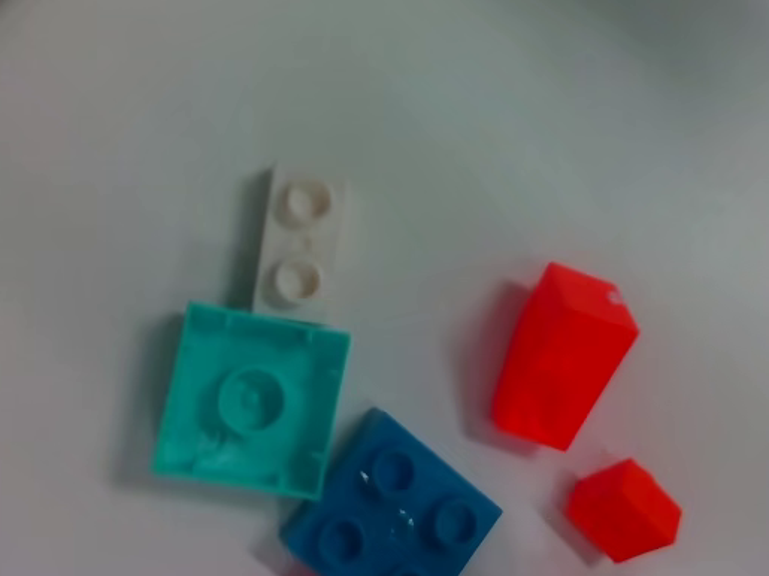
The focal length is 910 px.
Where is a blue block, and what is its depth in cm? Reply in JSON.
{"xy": [399, 518], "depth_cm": 17.6}
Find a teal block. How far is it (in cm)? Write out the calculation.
Position in the image: (256, 379)
Edges: (235, 485), (268, 318)
Apparent size = sqrt((268 - 235)^2 + (485 - 318)^2) = 170 px
Physical size: about 3.2 cm
Distance from the camera = focal length * physical size / apparent size = 910 * 3.2 / 170 = 17.1 cm
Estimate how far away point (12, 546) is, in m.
0.170
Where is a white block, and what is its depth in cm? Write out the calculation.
Position in the image: (305, 203)
Edges: (289, 317), (311, 175)
Apparent size = sqrt((311 - 289)^2 + (317 - 175)^2) = 144 px
Physical size: about 2.8 cm
Distance from the camera = focal length * physical size / apparent size = 910 * 2.8 / 144 = 17.7 cm
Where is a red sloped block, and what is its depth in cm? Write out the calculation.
Position in the image: (574, 335)
Edges: (519, 437), (603, 280)
Apparent size = sqrt((603 - 519)^2 + (437 - 280)^2) = 178 px
Physical size: about 3.6 cm
Distance from the camera = focal length * physical size / apparent size = 910 * 3.6 / 178 = 18.4 cm
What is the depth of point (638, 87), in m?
0.206
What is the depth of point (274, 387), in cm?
17.6
